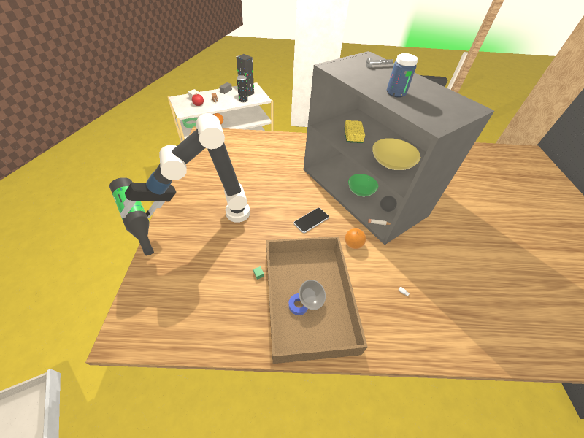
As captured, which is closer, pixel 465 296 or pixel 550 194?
pixel 465 296

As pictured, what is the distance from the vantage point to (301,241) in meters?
1.014

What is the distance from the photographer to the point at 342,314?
0.909m

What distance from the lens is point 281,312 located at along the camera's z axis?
35.60 inches

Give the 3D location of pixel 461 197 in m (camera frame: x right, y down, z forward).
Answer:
(0.773, -0.098, 1.298)

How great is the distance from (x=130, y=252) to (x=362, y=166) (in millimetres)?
1522

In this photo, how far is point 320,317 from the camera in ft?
2.951

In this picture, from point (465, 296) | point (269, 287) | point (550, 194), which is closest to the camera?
point (269, 287)

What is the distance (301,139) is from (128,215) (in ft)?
3.062

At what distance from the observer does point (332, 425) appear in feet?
4.111

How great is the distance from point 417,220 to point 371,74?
1.888 ft

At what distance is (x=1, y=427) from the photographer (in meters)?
1.043

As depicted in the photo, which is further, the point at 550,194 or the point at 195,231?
the point at 550,194

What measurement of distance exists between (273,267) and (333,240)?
0.235 meters

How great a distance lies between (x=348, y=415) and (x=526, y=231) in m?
1.103

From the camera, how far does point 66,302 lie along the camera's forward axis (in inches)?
61.18

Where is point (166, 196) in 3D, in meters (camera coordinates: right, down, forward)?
(-0.428, -0.076, 0.970)

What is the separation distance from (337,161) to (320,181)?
0.178 m

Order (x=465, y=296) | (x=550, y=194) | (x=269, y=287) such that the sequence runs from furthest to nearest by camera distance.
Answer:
1. (x=550, y=194)
2. (x=465, y=296)
3. (x=269, y=287)

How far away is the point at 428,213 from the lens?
1.185m

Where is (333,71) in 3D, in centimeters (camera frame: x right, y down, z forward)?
(14.4, -50.5, 97.9)

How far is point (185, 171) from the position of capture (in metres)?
0.869
